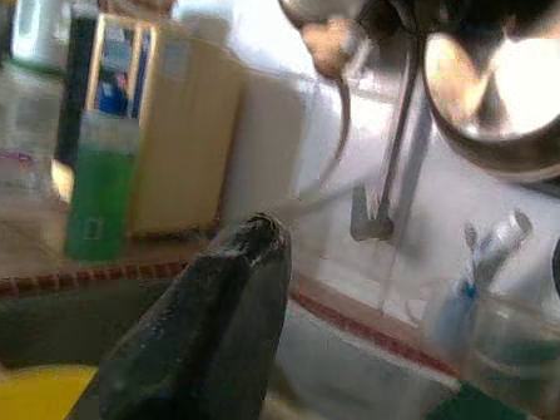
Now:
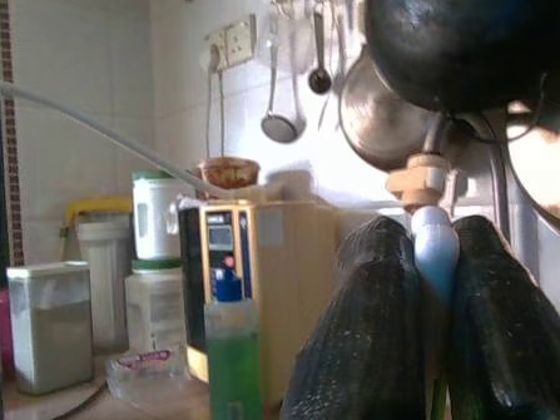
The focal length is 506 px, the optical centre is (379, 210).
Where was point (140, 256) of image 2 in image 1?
[16, 53]
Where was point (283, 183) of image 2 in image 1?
[198, 25]
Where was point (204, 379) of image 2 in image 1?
[66, 196]
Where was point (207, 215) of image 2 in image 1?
[106, 23]
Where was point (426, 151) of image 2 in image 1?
[349, 16]
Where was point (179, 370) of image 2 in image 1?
[39, 181]
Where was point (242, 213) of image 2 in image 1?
[146, 34]
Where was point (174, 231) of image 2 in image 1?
[63, 37]
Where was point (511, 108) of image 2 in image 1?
[440, 12]
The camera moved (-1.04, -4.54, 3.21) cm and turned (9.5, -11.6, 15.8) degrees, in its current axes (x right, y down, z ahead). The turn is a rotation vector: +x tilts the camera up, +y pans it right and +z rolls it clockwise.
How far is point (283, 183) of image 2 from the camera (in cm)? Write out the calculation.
Match in image 1: (198, 25)
Lens distortion: small
Corrected for the turn = (198, 25) rotated by (-9.5, 11.6, -15.8) degrees = (283, 159)
Parallax in y = 159 - 183 = -24 px
Pixels from centre = 159 - 210 = -51 px
Depth = (focal length · move down - pixels from centre · move ahead) / parallax = (506 · (-4.54) - (-51) · 3.21) / (-24) = (-2297.24 - (-163.71)) / (-24) = -2133.53 / (-24) = 88.9 cm
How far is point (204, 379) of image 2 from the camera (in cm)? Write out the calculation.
Match in image 1: (66, 196)
Lens distortion: small
Corrected for the turn = (66, 196) rotated by (-9.5, 11.6, -15.8) degrees = (206, 343)
Parallax in y = 343 - 379 = -36 px
Pixels from centre = 343 - 210 = 133 px
Depth = (focal length · move down - pixels from centre · move ahead) / parallax = (506 · (-4.54) - 133 · 3.21) / (-36) = (-2297.24 - 426.93) / (-36) = -2724.17 / (-36) = 75.7 cm
